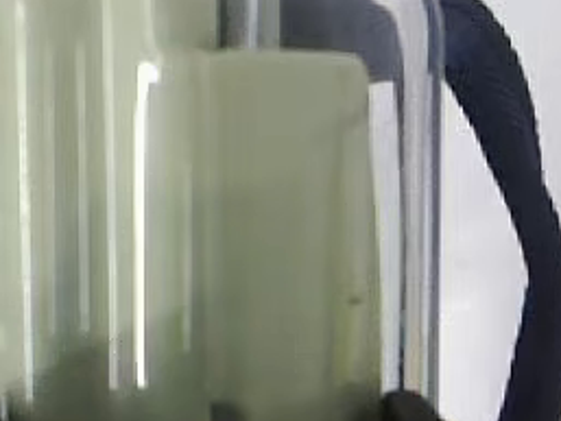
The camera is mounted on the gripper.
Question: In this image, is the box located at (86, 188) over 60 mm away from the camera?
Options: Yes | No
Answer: Yes

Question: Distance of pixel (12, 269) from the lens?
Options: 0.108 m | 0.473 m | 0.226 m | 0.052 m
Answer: 0.108 m

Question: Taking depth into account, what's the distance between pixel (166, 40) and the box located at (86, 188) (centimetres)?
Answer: 1.7 cm.

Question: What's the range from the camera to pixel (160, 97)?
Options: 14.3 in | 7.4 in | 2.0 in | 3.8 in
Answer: 3.8 in

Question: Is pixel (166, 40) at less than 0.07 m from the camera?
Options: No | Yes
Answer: No

